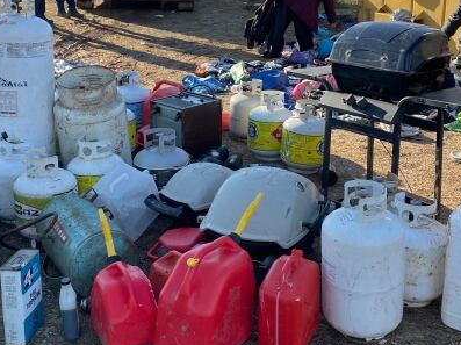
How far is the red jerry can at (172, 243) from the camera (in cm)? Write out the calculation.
Edges: (148, 250), (204, 231)
Actual span ≈ 35.1 cm
Span in the image = √((204 - 148)² + (250 - 231)²) = 59 px
Focal length ≈ 670 px
Depth = focal length · actual span / span in the image = 670 · 35.1 / 59 = 398.6 cm
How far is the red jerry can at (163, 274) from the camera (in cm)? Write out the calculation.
Edges: (182, 252), (156, 296)
Actual span ≈ 26.7 cm
Span in the image = √((182 - 156)² + (296 - 252)²) = 51 px
Depth = focal length · actual span / span in the image = 670 · 26.7 / 51 = 350.8 cm
